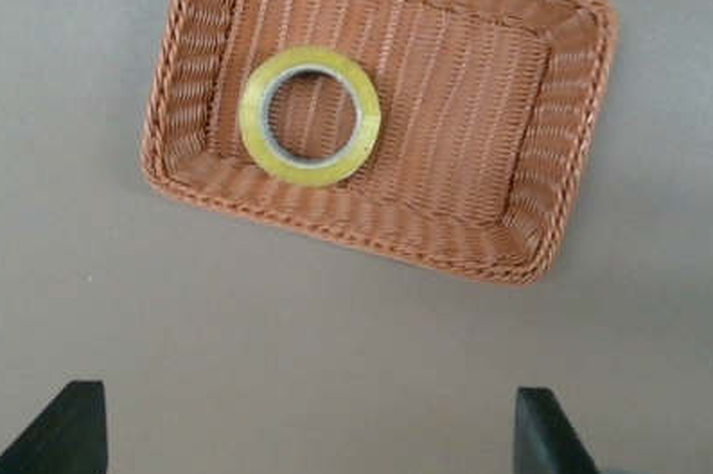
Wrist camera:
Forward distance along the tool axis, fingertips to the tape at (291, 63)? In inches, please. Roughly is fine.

Approx. 16 inches

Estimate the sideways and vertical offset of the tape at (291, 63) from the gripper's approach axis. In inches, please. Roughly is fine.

Left 2 inches, up 4 inches

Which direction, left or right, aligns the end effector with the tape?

Left

